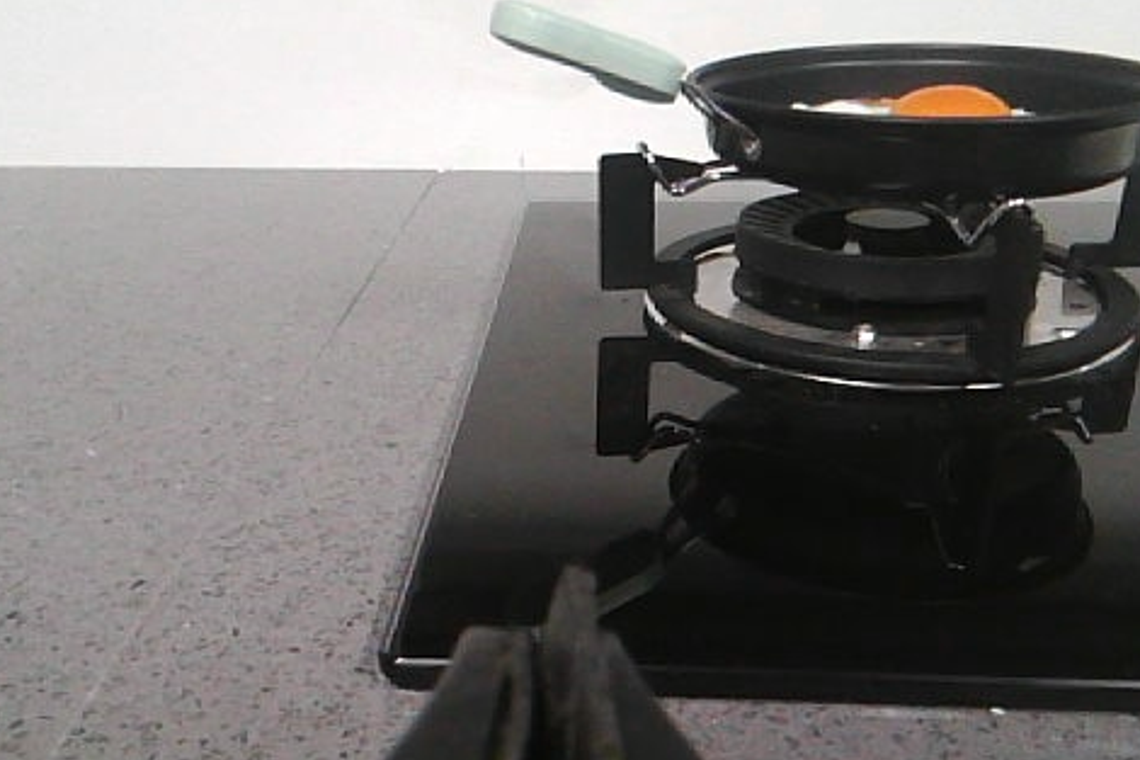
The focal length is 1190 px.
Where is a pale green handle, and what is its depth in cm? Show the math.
Pixel: (588, 47)
Endpoints: (492, 20), (682, 85)
Span in pixels = √((682 − 492)² + (85 − 20)²) = 201 px
Actual span ≈ 6.2 cm
Depth = focal length × actual span / span in pixels = 1190 × 6.2 / 201 = 36.7 cm
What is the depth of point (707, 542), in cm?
30.0
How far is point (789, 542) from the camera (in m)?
0.30
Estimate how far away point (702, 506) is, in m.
0.32
